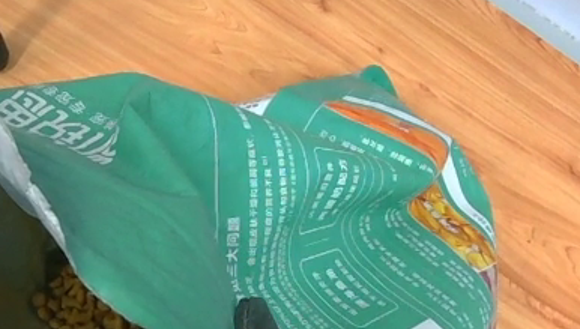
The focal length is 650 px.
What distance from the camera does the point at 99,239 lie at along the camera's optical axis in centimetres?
10.3

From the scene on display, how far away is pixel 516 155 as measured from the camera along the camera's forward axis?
0.525m

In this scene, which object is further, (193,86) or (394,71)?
(394,71)

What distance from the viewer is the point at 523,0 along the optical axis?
1.866 ft

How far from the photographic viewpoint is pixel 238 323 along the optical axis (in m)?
0.119

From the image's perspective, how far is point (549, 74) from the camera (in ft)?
1.824

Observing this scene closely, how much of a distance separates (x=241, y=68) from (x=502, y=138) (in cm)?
21.7

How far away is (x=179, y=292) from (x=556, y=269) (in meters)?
0.471

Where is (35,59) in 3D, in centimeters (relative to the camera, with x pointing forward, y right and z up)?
(42.8, -16.9, 6.9)

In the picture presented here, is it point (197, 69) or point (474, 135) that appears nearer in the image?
point (197, 69)

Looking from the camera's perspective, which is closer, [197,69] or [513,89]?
[197,69]

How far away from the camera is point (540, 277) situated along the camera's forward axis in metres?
0.505

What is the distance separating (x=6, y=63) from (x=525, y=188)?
0.394 m

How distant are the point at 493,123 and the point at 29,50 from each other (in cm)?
35.2

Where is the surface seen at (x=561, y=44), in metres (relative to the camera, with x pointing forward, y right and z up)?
(0.574, 0.232, 0.102)

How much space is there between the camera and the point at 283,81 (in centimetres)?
47.9

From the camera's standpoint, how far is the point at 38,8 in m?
0.437

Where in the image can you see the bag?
(322, 215)
